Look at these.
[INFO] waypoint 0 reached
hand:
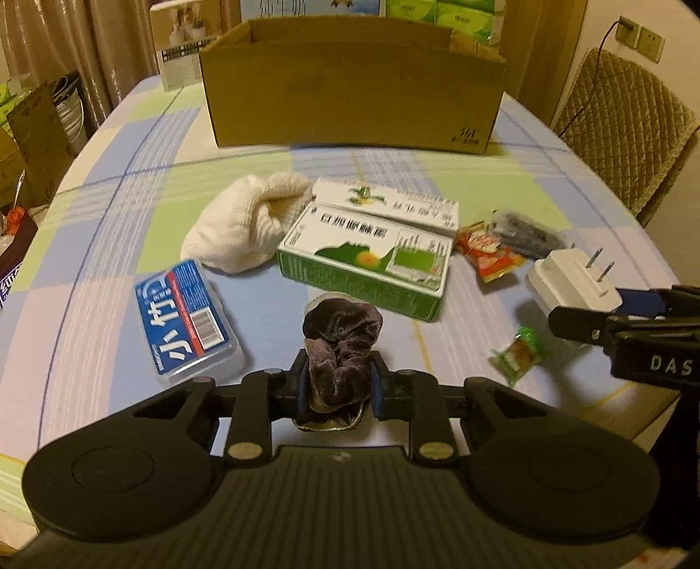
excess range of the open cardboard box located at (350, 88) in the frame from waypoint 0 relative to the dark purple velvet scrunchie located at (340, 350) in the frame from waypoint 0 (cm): 17
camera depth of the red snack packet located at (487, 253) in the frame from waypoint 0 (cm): 23
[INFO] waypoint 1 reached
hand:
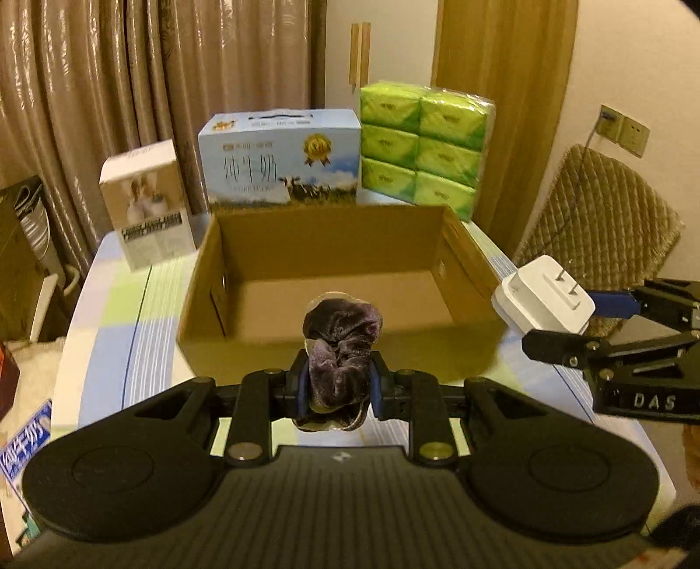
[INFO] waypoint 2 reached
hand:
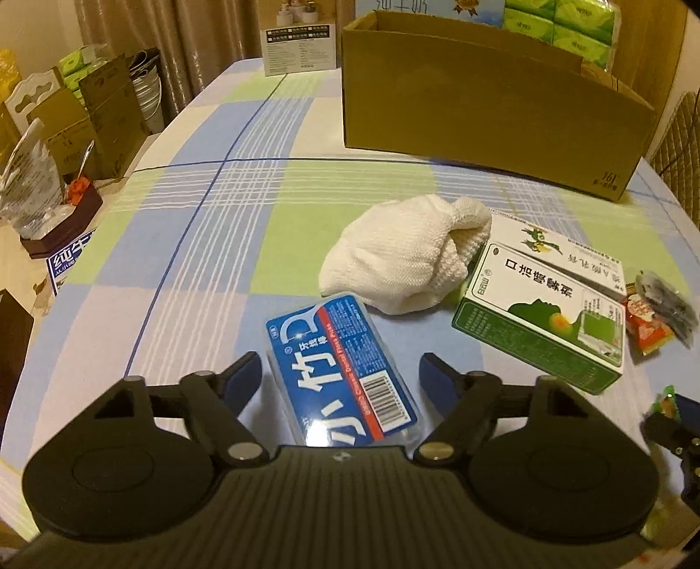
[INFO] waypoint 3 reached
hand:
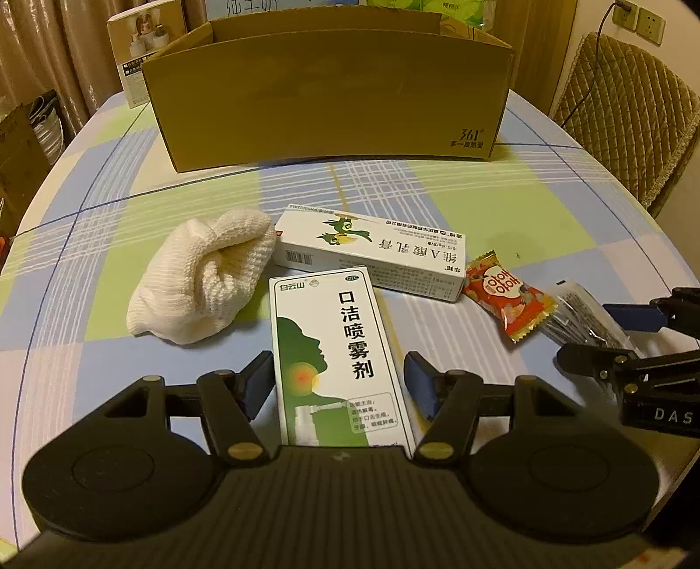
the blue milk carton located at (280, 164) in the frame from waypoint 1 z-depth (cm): 51
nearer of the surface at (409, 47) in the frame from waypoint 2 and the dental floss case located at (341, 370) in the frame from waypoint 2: dental floss case located at (341, 370) in the frame from waypoint 2
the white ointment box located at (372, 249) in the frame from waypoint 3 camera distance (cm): 19
